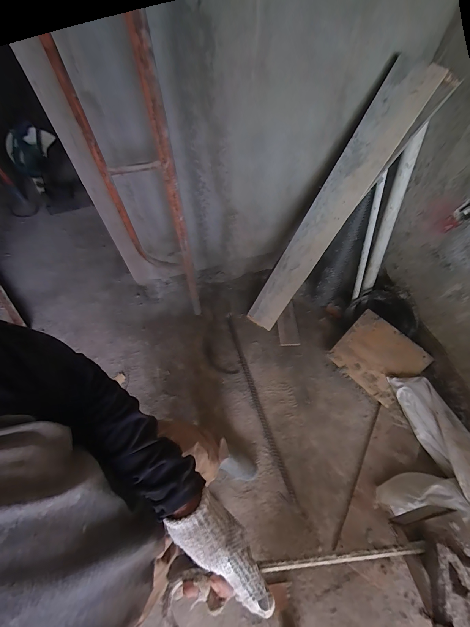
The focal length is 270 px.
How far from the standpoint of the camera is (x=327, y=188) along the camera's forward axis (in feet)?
3.68

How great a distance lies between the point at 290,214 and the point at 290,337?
0.67 metres

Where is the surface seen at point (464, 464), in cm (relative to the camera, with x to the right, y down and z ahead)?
(91.5, 60.1, 105.9)

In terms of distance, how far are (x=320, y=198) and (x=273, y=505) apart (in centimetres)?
132.3

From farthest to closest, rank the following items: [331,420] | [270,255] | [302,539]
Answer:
1. [270,255]
2. [331,420]
3. [302,539]

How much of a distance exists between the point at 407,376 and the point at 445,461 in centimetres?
36.1

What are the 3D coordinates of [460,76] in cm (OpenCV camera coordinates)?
(70.9, -74.6, 83.6)

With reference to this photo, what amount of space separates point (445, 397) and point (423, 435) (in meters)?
0.22

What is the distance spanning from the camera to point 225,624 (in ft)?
3.08

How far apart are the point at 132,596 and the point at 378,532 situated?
1.15 meters

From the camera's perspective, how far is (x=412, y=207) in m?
1.16

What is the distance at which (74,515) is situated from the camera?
0.22 m

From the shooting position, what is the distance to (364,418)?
50.22 inches

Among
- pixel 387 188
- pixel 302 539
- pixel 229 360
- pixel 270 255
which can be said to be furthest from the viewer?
pixel 270 255

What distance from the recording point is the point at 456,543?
0.33m

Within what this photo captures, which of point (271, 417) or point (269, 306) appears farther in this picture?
point (269, 306)

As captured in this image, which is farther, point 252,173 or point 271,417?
point 271,417

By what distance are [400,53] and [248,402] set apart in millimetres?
1448

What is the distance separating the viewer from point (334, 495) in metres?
1.13

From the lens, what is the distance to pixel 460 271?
1.03 meters

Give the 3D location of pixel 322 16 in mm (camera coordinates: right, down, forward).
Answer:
(261, -882, 791)

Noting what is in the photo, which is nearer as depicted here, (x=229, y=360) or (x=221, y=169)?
(x=221, y=169)

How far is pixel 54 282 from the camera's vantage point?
5.645 ft
